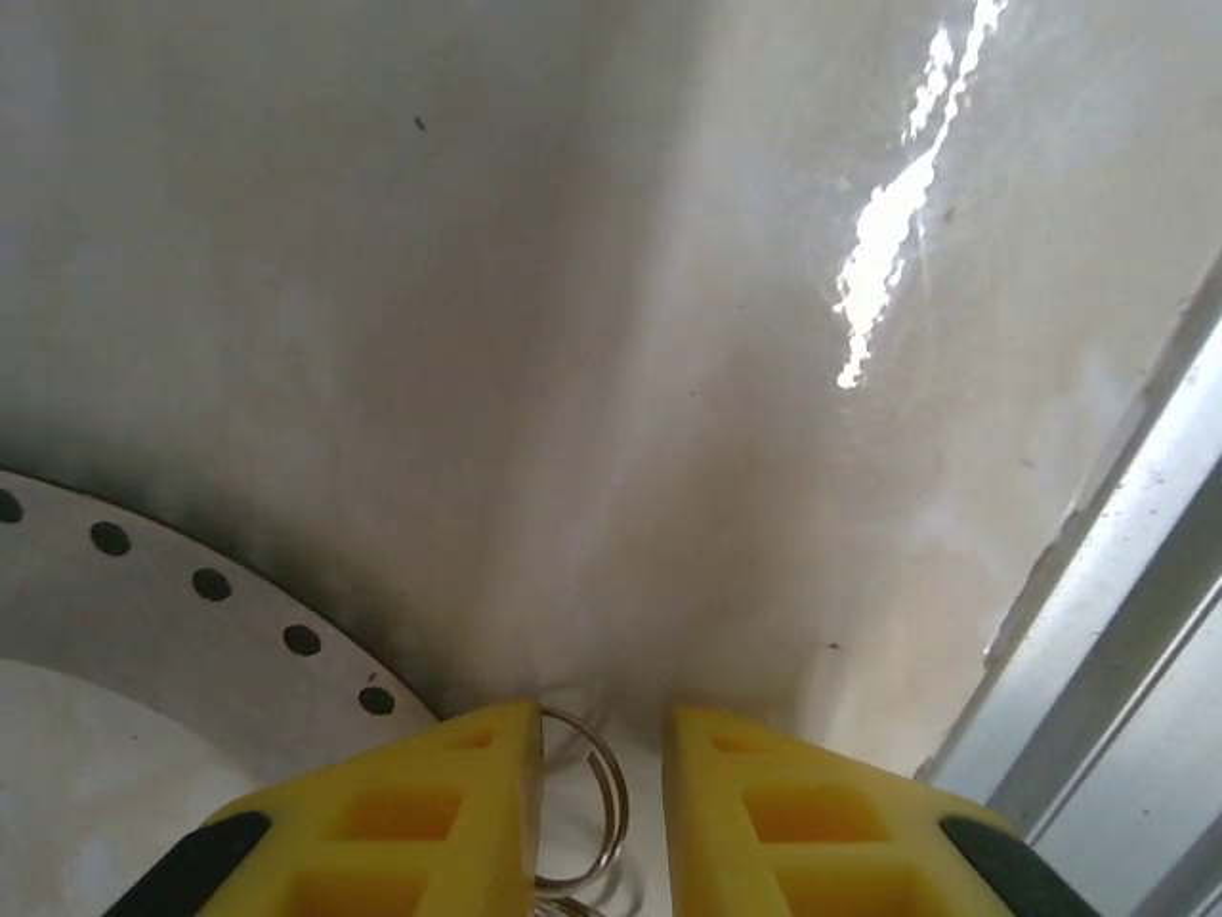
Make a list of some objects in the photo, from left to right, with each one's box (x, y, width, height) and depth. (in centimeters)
1. gray ring with holes: [0, 470, 437, 311], 9.0 cm
2. metal key ring: [535, 707, 95, 208], 10.6 cm

